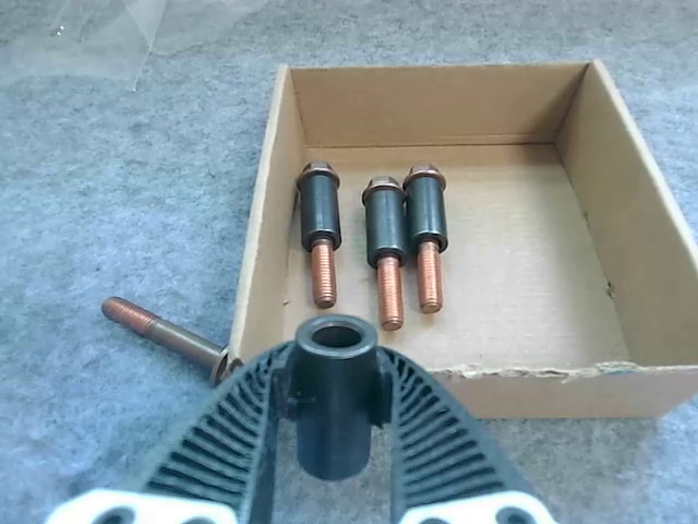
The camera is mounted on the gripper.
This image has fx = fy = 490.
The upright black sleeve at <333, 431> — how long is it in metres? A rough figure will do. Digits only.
0.04
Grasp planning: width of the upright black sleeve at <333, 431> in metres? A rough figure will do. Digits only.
0.02
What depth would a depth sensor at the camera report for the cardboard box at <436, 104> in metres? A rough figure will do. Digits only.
0.25
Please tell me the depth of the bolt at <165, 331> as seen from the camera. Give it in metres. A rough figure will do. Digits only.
0.20
